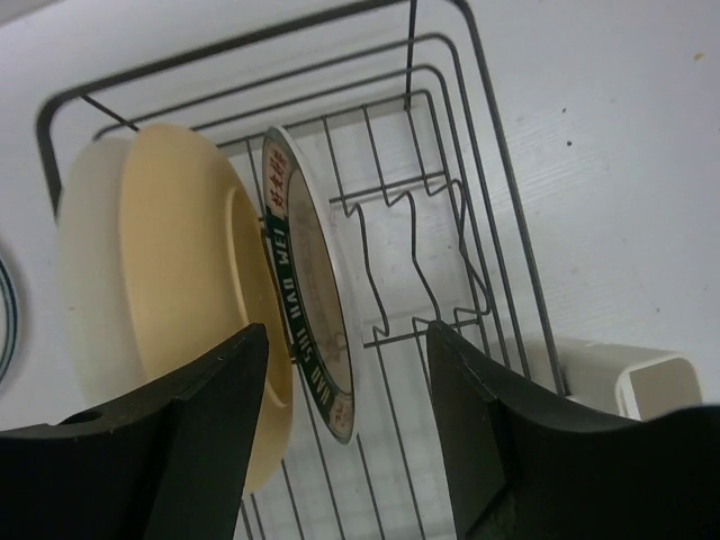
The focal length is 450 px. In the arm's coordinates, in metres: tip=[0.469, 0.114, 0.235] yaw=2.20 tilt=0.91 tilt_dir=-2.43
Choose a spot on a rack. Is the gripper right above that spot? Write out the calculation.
Rack: at (406, 100)
Spot straight below the gripper: (383, 305)
Offset right in the image ≈ 0.020 m
Offset up in the image ≈ 0.155 m
Image right, in the arm's axes = (cos(yaw), sin(yaw)) = (cos(2.20), sin(2.20)) = (-0.589, 0.808)
Image up, in the arm's axes = (-sin(yaw), cos(yaw)) = (-0.808, -0.589)
Move = offset right * image right + offset up * image up = 0.020 * (-0.589, 0.808) + 0.155 * (-0.808, -0.589) = (-0.137, -0.075) m
Target = tip + move = (0.469, 0.114) + (-0.137, -0.075) = (0.332, 0.039) m
Distance to move = sqrt((-0.137)^2 + (-0.075)^2) = 0.156 m
Lined up (within 0.02 m)? 0.156 >= 0.02, so no
